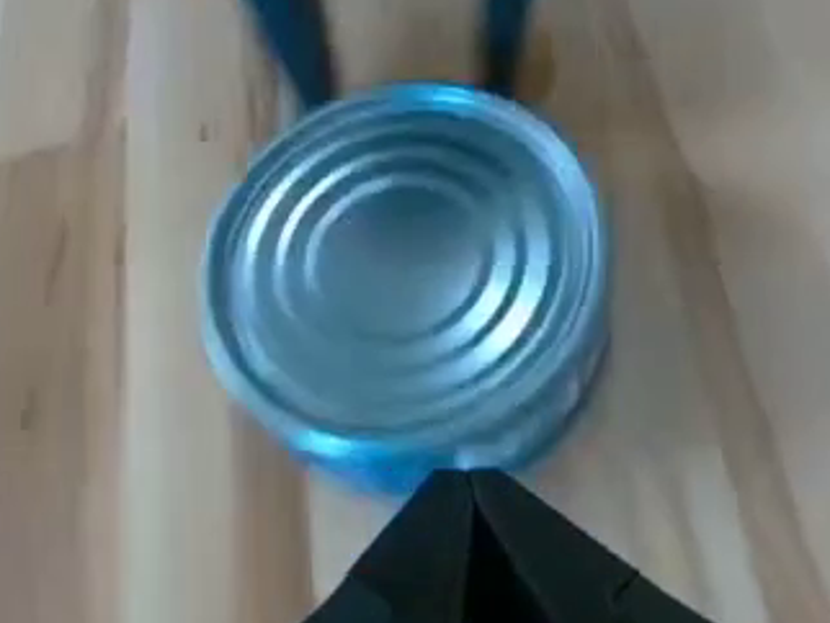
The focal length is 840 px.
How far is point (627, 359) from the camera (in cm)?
18.1
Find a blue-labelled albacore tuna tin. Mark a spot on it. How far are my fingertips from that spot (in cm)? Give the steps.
Where the fingertips would meet: at (474, 511), depth ≈ 11.0 cm
Blue-labelled albacore tuna tin: at (405, 263), depth ≈ 16.0 cm
Forward = object depth − fingertip depth = 16.0 − 11.0 = 5.0 cm
Right of the fingertips ≈ -0.8 cm
Down from the fingertips ≈ -3.8 cm
Distance = √(forward² + right² + down²) = √(5.0² + (-0.8)² + (-3.8)²) = 6.3 cm
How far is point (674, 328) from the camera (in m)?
0.181
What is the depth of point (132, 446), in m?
0.196
